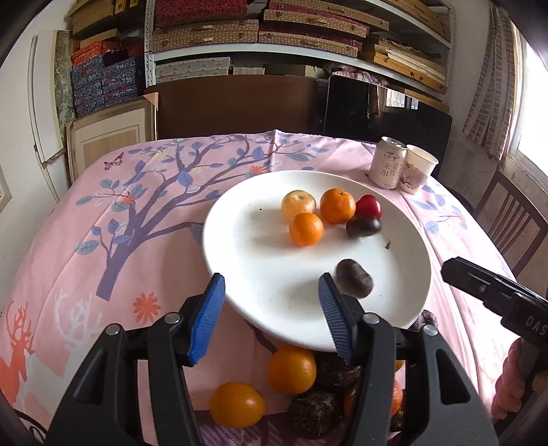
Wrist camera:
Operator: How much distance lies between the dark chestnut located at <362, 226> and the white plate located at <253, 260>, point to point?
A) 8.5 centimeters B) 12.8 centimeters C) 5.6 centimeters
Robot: B) 12.8 centimeters
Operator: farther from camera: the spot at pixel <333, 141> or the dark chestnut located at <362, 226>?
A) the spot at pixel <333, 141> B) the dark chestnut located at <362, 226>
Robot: A) the spot at pixel <333, 141>
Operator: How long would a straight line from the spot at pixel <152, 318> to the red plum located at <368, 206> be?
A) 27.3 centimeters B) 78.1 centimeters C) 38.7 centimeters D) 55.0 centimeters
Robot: A) 27.3 centimeters
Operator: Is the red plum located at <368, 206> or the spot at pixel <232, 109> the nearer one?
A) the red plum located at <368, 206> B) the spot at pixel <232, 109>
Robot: A) the red plum located at <368, 206>
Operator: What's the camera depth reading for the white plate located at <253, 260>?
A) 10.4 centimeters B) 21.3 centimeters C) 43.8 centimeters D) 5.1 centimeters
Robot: B) 21.3 centimeters
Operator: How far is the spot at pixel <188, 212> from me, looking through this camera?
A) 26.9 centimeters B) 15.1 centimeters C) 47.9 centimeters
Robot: A) 26.9 centimeters
